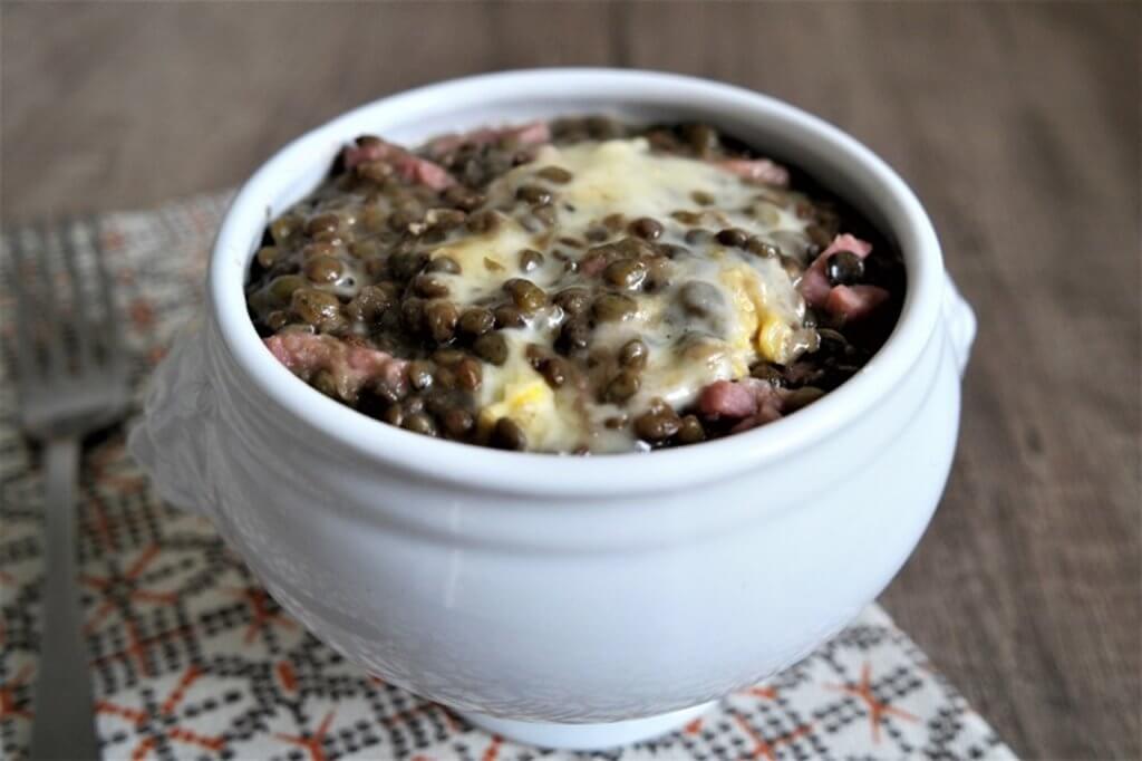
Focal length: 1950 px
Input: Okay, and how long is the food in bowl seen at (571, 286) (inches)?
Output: It measures roughly 4.5 inches.
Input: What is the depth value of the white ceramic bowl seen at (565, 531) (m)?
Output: That's 0.301 metres.
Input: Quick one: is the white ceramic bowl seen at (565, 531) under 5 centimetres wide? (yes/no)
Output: no
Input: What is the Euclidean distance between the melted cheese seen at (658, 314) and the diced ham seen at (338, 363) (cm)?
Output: Around 5.5 centimetres, point to point.
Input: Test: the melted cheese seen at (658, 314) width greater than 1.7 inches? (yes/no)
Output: yes
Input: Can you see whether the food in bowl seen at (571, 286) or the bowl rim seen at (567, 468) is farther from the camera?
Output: The food in bowl, I'd say.
